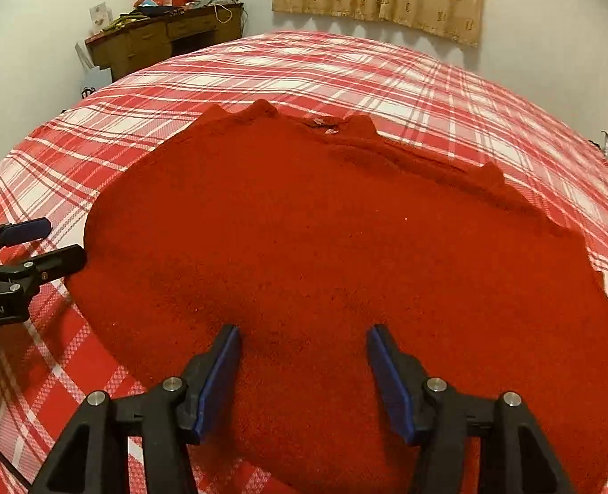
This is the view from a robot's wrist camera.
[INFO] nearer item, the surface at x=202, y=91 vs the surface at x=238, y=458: the surface at x=238, y=458
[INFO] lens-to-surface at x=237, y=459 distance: 87 mm
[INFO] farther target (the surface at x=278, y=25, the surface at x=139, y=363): the surface at x=278, y=25
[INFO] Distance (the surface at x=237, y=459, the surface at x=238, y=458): 1 mm
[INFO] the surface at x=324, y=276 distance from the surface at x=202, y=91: 391 mm
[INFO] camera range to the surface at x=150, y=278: 131 mm
